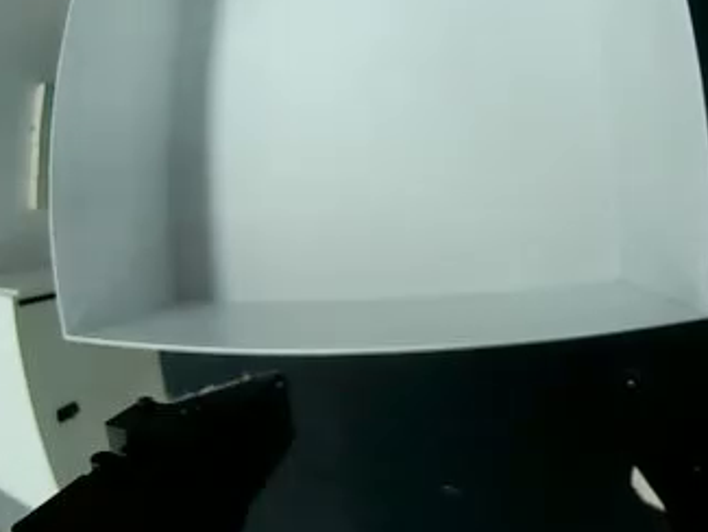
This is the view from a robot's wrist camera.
* **true distance the spot at pixel (384, 478) to the spot at pixel (369, 234):** 0.209 m.
* **depth to the spot at pixel (306, 197):** 0.356 m.
* **depth to the spot at pixel (456, 33):** 0.317 m.
